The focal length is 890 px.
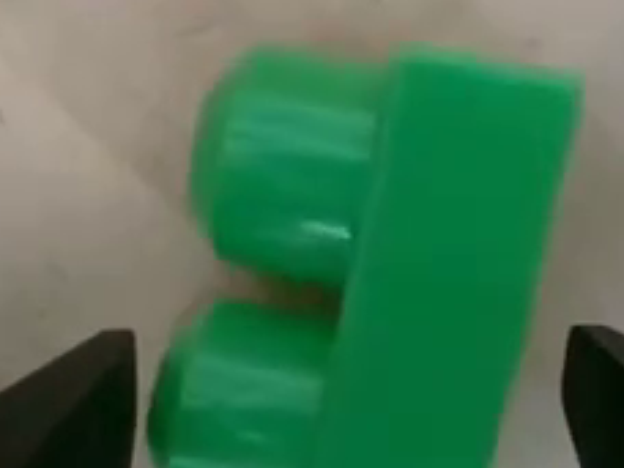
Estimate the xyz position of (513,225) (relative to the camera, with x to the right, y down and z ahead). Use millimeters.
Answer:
(20, -1, 90)

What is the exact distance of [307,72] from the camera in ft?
0.316

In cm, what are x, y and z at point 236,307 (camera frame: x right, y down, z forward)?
(-0.9, 0.9, 10.7)

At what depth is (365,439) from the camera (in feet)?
0.312

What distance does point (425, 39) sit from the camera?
0.118m

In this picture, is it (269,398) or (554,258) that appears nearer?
(269,398)

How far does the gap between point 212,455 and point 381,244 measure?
0.102ft

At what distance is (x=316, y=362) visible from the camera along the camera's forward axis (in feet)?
0.324

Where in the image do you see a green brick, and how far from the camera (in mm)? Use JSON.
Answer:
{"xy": [381, 370], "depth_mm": 93}

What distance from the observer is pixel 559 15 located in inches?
4.62

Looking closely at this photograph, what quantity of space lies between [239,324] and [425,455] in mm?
25

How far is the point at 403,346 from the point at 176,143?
46 mm

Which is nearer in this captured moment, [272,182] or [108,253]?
[272,182]

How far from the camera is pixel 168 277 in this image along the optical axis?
123 mm

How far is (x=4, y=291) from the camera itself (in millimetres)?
124

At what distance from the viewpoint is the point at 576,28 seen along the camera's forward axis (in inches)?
4.63

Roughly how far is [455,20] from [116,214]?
0.174 feet
